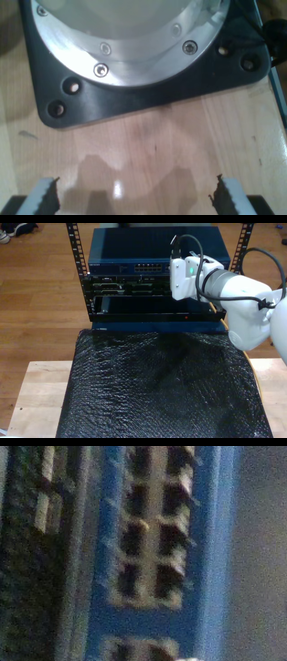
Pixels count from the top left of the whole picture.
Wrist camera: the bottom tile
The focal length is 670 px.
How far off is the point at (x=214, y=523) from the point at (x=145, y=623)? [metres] 0.040 m
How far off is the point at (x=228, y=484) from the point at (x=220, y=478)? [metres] 0.006 m
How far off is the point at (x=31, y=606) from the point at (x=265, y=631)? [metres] 0.115 m
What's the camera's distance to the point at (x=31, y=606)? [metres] 0.228 m
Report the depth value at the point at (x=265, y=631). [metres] 0.296 m
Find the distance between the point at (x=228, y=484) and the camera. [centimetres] 22.6 cm
